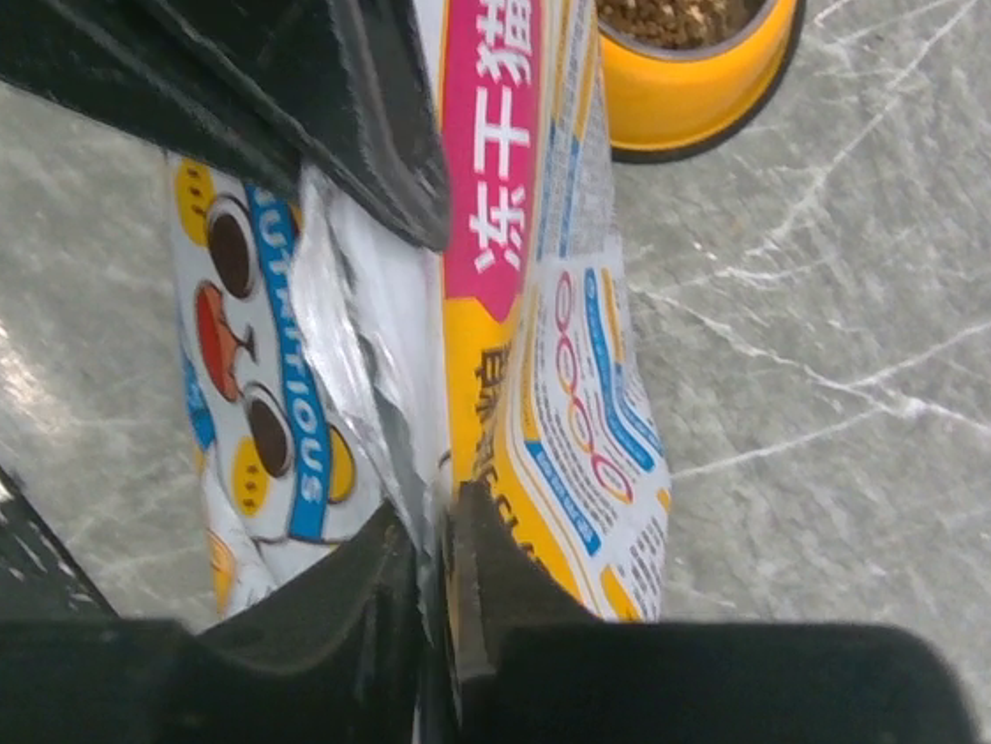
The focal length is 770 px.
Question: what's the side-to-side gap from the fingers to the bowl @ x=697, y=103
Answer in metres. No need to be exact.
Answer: 0.12 meters to the right

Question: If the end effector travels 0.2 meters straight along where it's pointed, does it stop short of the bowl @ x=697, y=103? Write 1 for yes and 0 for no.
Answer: 1

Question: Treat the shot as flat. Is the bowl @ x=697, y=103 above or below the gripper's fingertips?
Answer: above

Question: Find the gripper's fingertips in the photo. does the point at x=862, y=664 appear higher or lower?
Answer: lower

